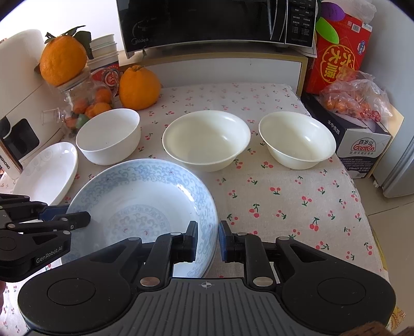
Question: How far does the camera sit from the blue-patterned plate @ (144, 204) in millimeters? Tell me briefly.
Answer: Its depth is about 189 millimeters.

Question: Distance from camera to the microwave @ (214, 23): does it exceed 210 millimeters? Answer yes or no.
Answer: Yes

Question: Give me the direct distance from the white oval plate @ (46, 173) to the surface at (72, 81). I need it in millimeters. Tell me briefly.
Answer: Estimated: 175 millimeters.

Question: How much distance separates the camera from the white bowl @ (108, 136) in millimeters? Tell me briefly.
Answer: Roughly 297 millimeters from the viewpoint.

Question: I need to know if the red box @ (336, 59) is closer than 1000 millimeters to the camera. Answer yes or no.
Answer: Yes

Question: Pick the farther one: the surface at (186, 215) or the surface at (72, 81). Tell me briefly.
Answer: The surface at (72, 81), it's more distant.

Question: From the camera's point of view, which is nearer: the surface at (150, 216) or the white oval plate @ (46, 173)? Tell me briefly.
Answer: The surface at (150, 216) sits closer.

